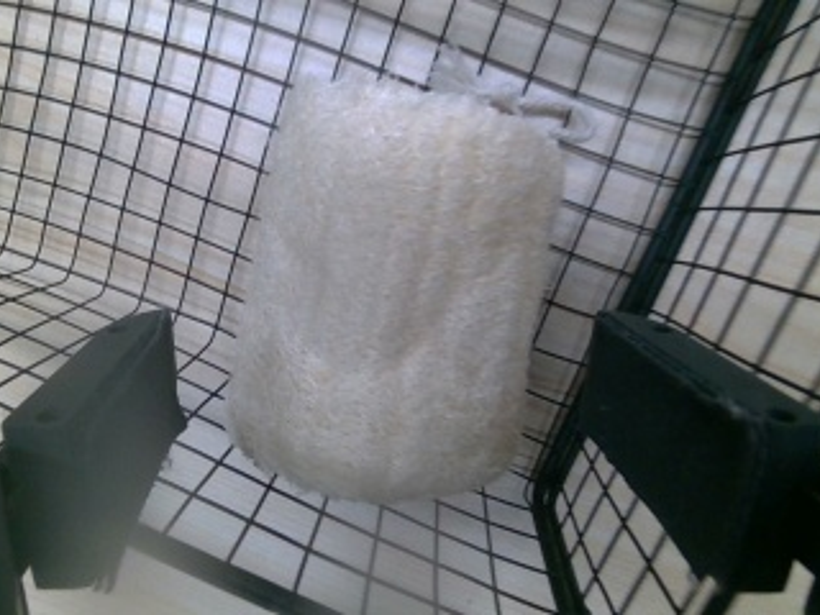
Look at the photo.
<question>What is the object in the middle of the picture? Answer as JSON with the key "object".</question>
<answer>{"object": "cream-colored fibrous pad, like a loofah sponge"}</answer>
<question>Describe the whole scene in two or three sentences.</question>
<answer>The camera looks down into a black wire mesh basket resting on a pale, wood-like surface. Inside is a cream-colored, rough-textured pad with a whitish loop of cloth or cord at its top end. Two dark gripper jaws reach in from the left and right edges of the picture.</answer>
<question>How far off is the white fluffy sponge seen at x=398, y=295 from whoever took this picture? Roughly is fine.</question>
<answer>0.10 m</answer>
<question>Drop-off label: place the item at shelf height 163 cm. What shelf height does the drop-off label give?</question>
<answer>163 cm</answer>
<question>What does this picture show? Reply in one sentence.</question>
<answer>A pale, fibrous pad that looks like a loofah sponge lies in a black wire basket, with dark gripper jaws on either side of the view.</answer>
